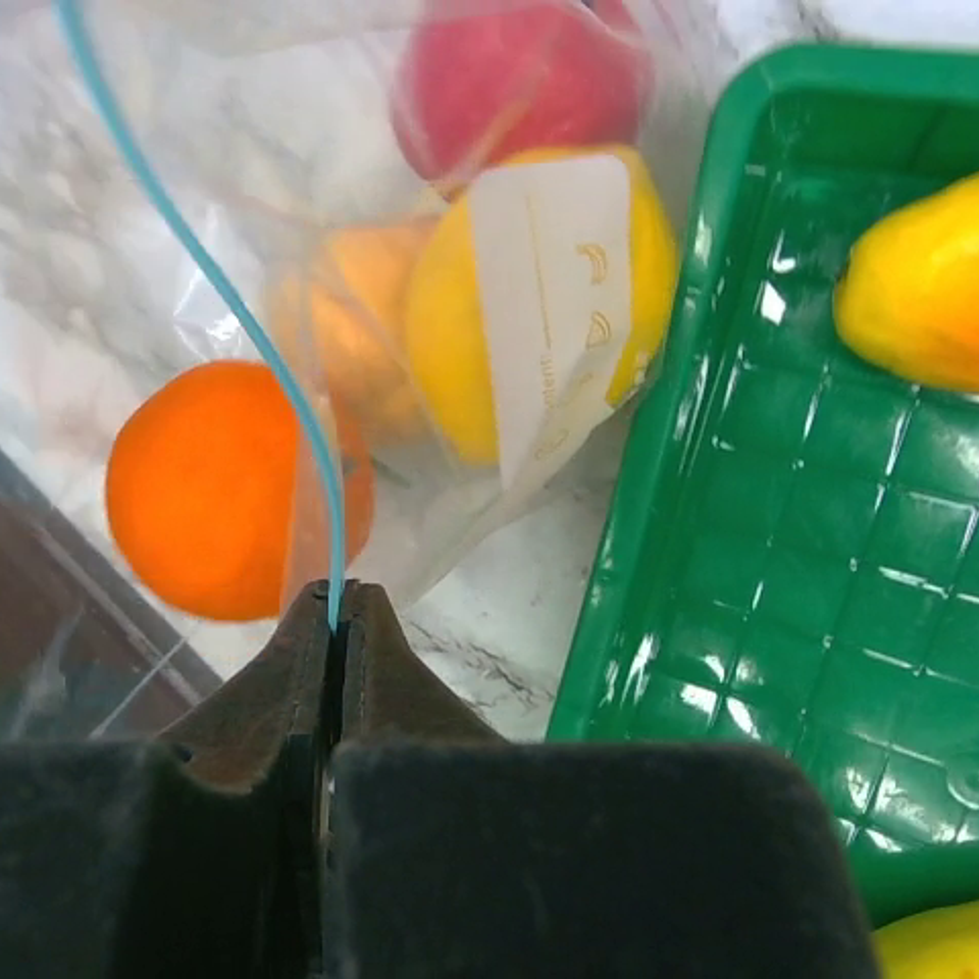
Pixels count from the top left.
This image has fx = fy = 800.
[request] To head to the red apple, should the yellow fruit at (933, 296) move down or up in the image?
[reply] Up
[request] On the screen, which way vertically is the red apple from the orange at (202, 457)? Up or down?
[reply] Up
[request] In the photo, does the yellow fruit at (933, 296) lie right or left of the orange at (202, 457)?
[reply] Right
[request] Fingers open to 2.4 centimeters. Is the orange at (202, 457) too wide for them? True or false?
[reply] True
[request] Which way must the red apple move to reach the yellow fruit at (933, 296), left or right?
[reply] Right
